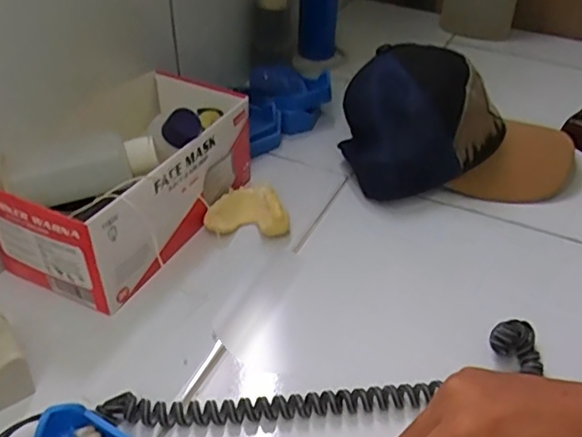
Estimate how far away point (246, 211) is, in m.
0.48
